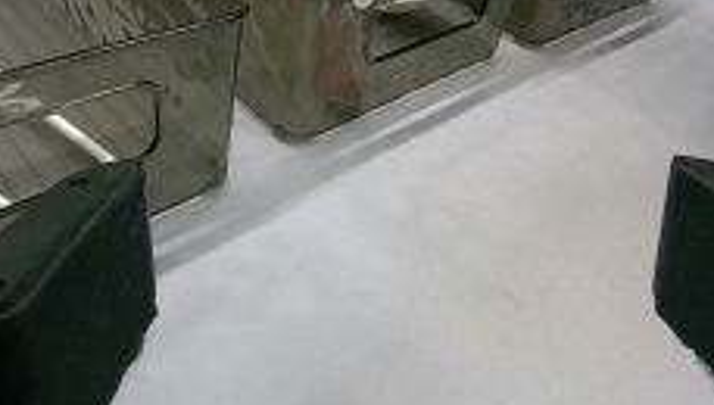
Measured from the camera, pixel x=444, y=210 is 275mm away.
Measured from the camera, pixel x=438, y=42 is 313mm away.
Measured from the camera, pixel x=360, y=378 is 214mm away.
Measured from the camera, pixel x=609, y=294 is 259mm away.
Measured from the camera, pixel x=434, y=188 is 283mm away.
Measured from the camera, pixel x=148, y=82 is 201mm away.
